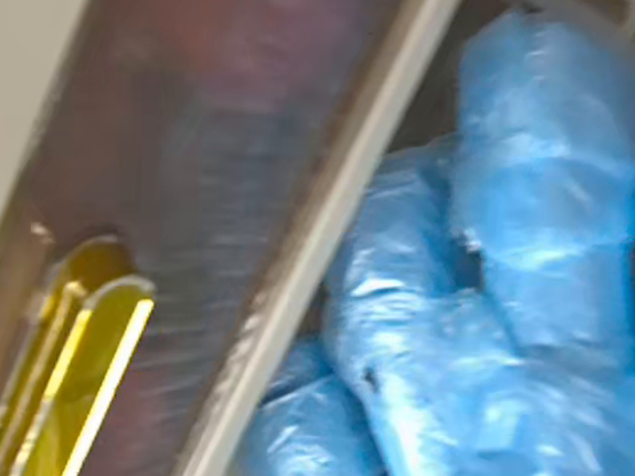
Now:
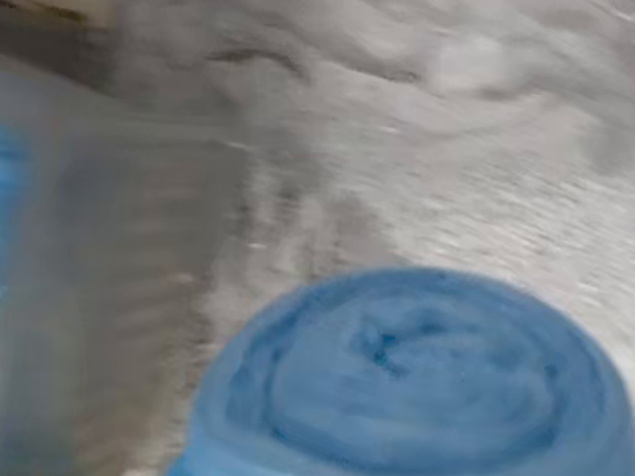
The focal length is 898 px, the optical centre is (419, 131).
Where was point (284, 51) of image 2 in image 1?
out of view
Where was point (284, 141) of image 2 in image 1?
out of view
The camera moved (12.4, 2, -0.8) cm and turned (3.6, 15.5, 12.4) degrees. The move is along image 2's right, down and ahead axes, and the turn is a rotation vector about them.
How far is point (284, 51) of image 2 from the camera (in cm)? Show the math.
Same point in image 1: out of view, so can't triangulate
Estimated depth ≈ 29.1 cm
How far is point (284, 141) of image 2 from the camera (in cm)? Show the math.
Same point in image 1: out of view, so can't triangulate
Estimated depth ≈ 29.0 cm
